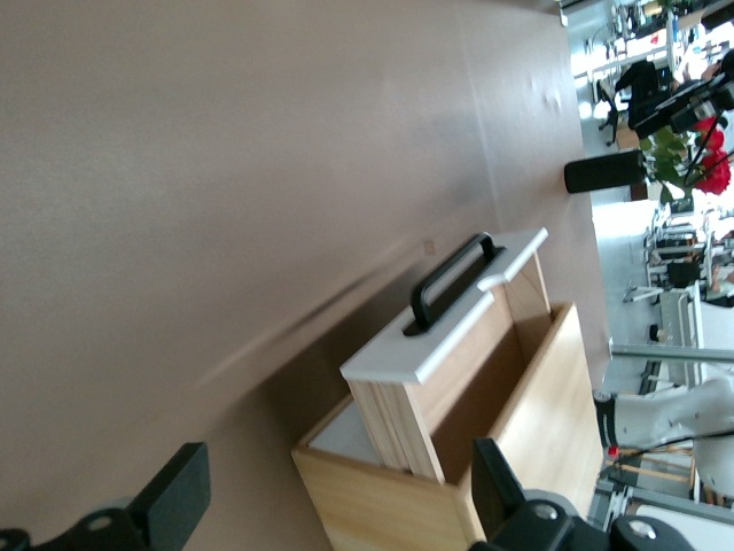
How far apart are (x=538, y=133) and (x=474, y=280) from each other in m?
0.853

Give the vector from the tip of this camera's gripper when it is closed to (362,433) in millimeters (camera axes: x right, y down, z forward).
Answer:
(2, 97, 299)

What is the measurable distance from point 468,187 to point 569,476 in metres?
0.505

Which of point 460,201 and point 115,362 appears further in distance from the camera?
point 460,201

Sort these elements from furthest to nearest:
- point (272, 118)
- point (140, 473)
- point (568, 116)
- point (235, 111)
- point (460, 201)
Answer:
point (568, 116)
point (460, 201)
point (272, 118)
point (235, 111)
point (140, 473)

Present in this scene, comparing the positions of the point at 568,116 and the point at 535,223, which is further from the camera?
the point at 568,116

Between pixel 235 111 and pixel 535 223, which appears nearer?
pixel 235 111

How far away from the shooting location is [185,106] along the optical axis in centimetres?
39.9

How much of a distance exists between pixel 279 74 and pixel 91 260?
0.283 m

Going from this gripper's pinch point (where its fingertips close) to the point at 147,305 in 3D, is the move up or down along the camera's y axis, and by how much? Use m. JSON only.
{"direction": "up", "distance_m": 0.041}

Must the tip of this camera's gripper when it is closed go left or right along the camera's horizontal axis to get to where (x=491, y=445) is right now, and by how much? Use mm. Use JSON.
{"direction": "right", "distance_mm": 49}

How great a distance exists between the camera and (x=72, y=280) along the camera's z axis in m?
0.324

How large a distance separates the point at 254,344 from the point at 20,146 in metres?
0.244

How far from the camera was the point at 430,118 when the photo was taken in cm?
73.0

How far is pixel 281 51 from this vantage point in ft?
1.606

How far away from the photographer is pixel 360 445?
0.445m

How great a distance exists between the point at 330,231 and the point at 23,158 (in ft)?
0.991

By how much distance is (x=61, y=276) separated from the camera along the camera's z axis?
31.9 centimetres

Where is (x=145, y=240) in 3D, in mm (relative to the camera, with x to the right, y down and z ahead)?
(-187, -33, 366)

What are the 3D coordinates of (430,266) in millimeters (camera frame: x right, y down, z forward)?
(95, -22, 703)

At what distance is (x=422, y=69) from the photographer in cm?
71.8

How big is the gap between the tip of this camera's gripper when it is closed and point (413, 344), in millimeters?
216

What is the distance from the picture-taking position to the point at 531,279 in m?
0.562

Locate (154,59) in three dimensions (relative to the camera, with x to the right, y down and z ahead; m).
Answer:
(-0.186, -0.191, 0.380)

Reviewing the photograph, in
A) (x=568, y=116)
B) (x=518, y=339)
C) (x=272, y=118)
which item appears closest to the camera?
(x=272, y=118)

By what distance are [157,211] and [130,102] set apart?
0.090m

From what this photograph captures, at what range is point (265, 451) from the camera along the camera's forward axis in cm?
44.6
